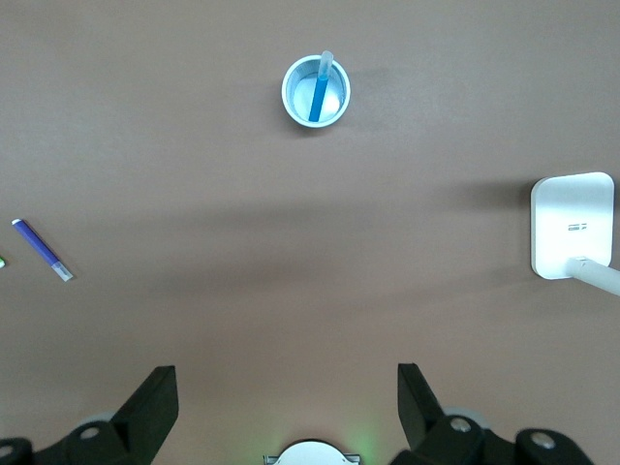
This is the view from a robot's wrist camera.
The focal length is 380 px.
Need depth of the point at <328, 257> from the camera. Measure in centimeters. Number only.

63.9

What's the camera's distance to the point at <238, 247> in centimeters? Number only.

64.1

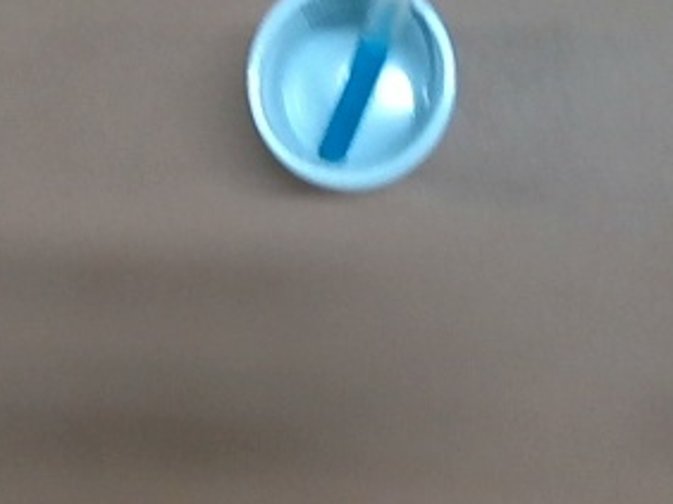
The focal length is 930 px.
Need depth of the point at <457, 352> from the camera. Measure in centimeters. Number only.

52.1

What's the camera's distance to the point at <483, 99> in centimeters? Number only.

50.8

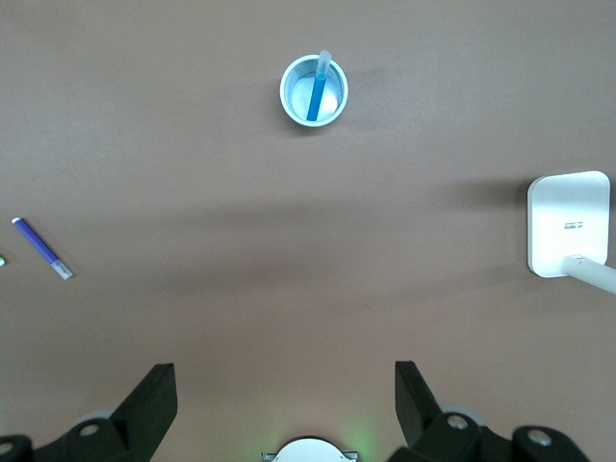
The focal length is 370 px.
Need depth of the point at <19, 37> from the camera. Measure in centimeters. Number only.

57.8

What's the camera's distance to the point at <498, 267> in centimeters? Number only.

63.1

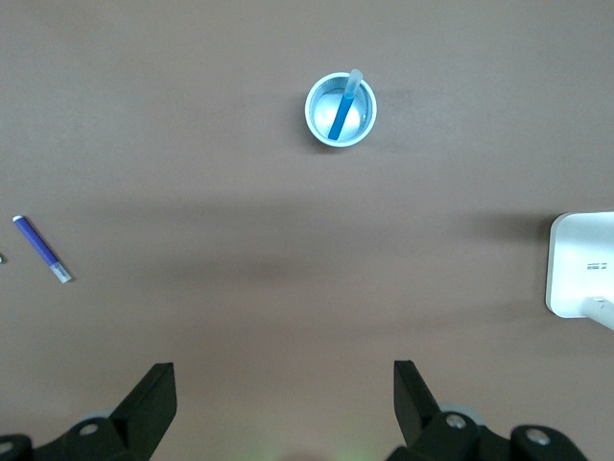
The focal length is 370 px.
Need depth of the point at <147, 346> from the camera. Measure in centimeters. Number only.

65.7

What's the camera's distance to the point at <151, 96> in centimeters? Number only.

56.6

